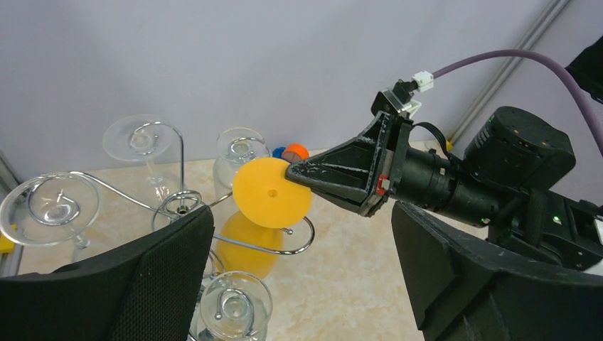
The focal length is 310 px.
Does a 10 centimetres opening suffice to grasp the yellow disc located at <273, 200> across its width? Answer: Yes
